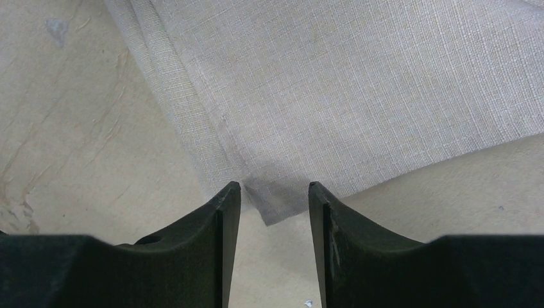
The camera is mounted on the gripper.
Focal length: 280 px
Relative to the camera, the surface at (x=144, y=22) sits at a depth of 16.9cm.
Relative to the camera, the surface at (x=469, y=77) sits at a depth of 14.8cm.
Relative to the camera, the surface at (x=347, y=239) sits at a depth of 7.5cm.
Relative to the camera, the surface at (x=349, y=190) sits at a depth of 17.4cm.
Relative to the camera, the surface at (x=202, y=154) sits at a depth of 18.5cm.
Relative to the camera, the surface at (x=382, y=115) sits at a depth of 16.0cm.
